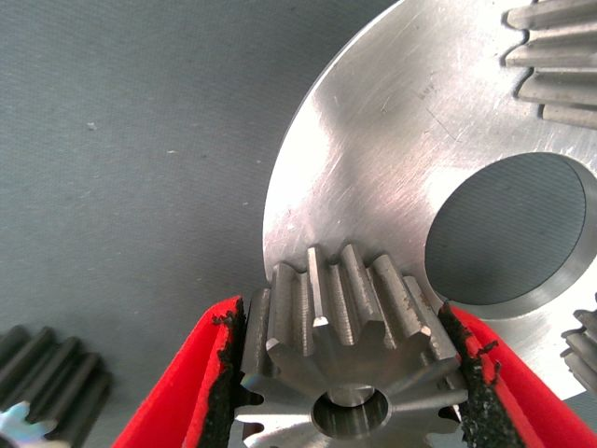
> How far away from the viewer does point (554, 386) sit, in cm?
approximately 12.1 centimetres
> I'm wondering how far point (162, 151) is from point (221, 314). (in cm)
approximately 4.3 centimetres
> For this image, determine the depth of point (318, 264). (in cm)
approximately 8.9 centimetres
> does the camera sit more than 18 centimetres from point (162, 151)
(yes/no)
no
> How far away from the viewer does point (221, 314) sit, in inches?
approximately 3.4 inches
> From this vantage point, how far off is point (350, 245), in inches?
approximately 3.7 inches
